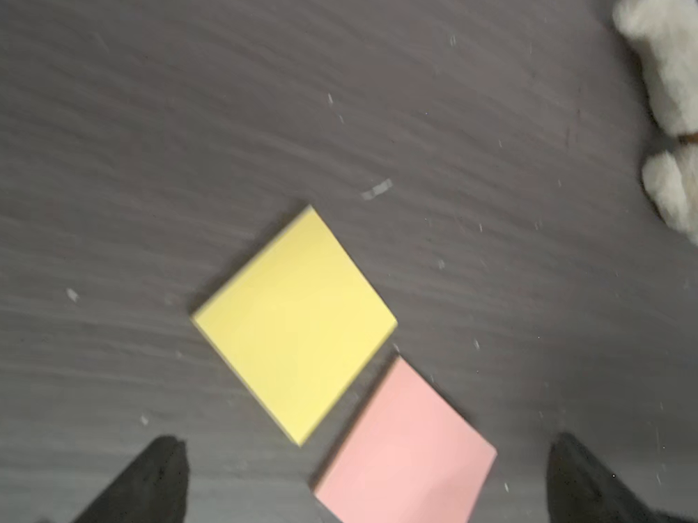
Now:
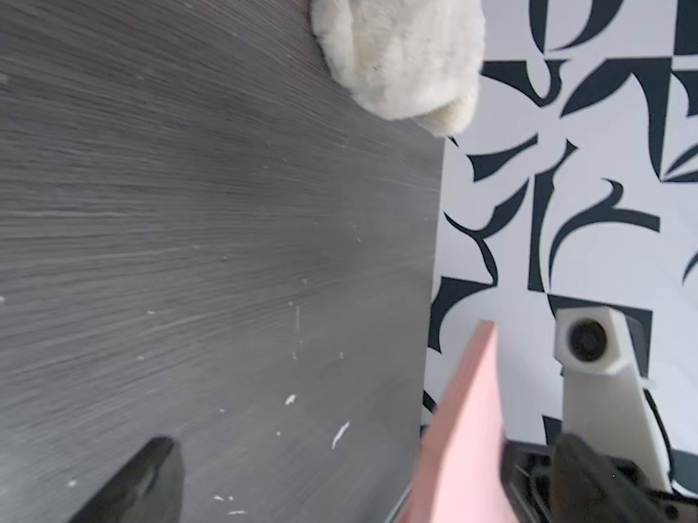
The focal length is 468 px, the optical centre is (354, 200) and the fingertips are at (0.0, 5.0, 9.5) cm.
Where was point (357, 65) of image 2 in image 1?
[691, 212]
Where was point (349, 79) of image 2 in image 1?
[684, 224]
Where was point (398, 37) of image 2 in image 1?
out of view
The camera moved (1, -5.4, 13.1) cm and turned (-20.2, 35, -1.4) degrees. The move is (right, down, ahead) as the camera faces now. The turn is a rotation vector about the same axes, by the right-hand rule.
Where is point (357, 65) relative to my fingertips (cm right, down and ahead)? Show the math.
Same point in image 1: (691, 212)
Lens distortion: small, but non-square pixels can throw off triangulation
Estimated depth: about 32.2 cm
Right of the camera: about 0.2 cm
Down from the camera: about -8.6 cm
From the fingertips = (right, down, depth) - fingertips = (0.2, -8.6, 32.2) - (0.0, 5.0, 9.5) = (0.2, -13.6, 22.7) cm
Is that point where the fingertips would close? no
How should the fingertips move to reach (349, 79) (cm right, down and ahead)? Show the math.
Same point in image 1: (684, 224)
Lens distortion: small, but non-square pixels can throw off triangulation
Estimated depth: about 33.2 cm
Right of the camera: about -0.4 cm
Down from the camera: about -8.0 cm
From the fingertips = (right, down, depth) - fingertips = (-0.4, -8.0, 33.2) - (0.0, 5.0, 9.5) = (-0.4, -13.0, 23.7) cm
Is that point where the fingertips would close? no
